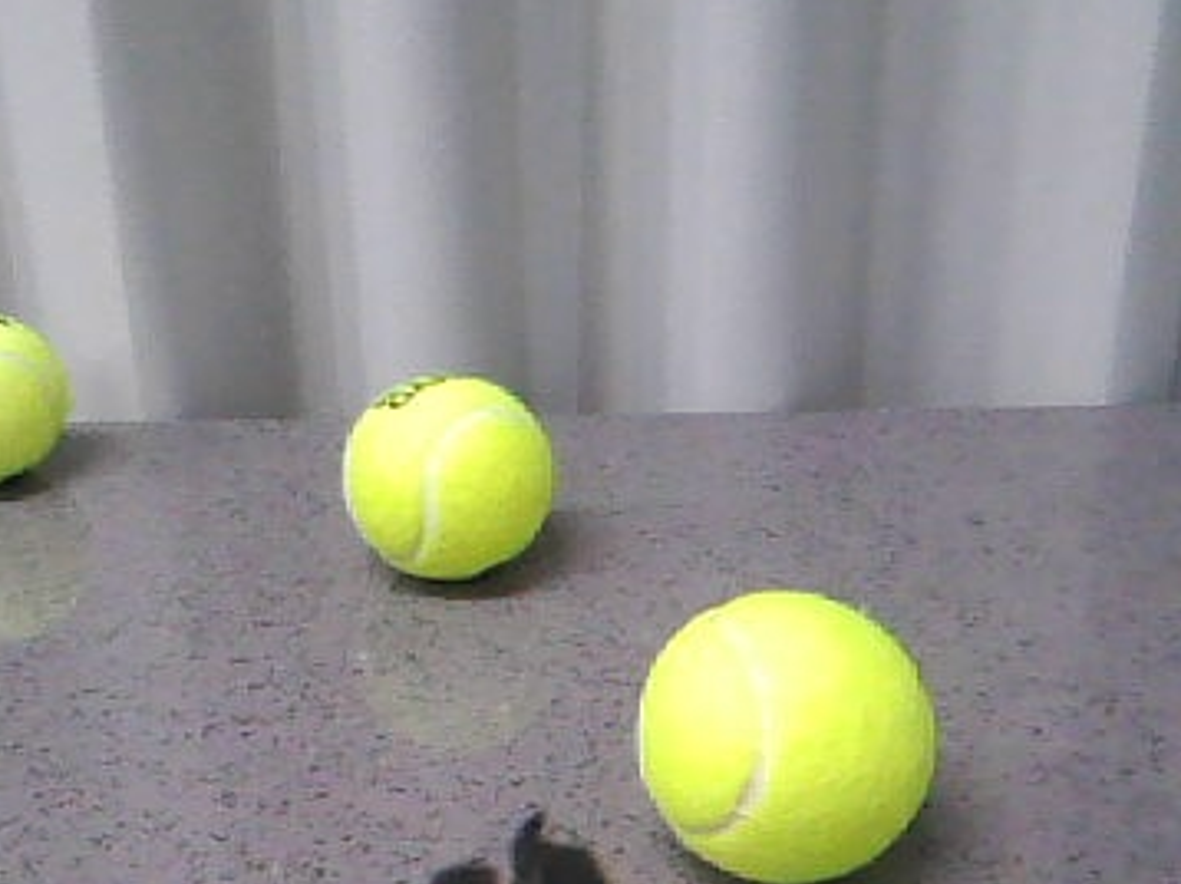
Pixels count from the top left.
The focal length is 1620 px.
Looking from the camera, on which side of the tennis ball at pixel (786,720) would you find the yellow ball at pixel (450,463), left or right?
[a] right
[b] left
[b] left
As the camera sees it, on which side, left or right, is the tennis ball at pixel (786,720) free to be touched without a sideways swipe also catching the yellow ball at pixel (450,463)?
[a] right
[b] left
[a] right
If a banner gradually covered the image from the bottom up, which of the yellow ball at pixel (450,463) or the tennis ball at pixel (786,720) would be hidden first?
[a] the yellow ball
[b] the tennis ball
[b] the tennis ball
